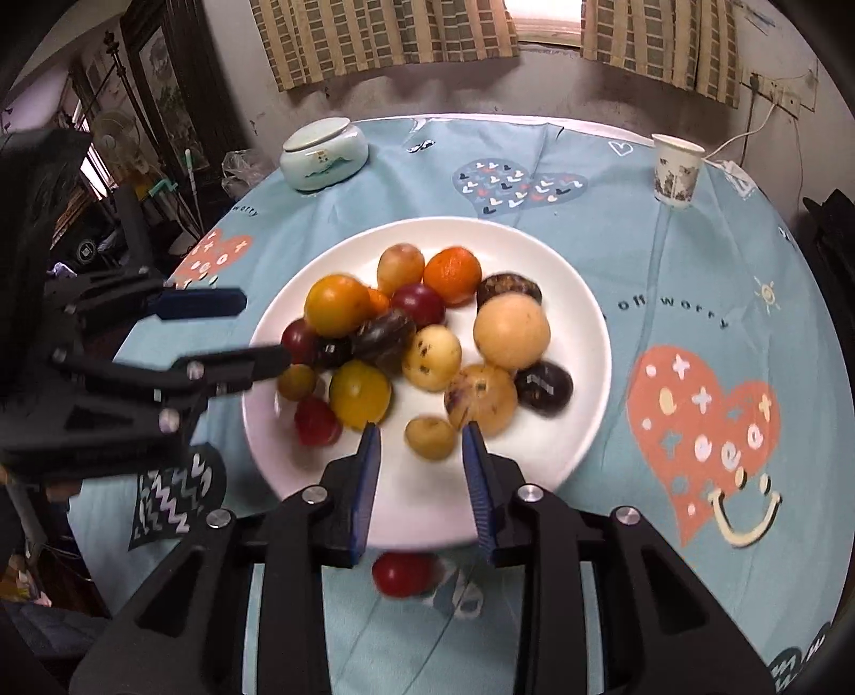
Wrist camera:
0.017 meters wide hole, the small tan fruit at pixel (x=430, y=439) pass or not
no

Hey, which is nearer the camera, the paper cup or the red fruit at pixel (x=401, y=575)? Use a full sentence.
Between the red fruit at pixel (x=401, y=575) and the paper cup, the nearer to the camera turns out to be the red fruit.

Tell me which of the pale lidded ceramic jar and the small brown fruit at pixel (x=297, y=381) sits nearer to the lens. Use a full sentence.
Looking at the pale lidded ceramic jar and the small brown fruit at pixel (x=297, y=381), the camera sits closer to the small brown fruit.

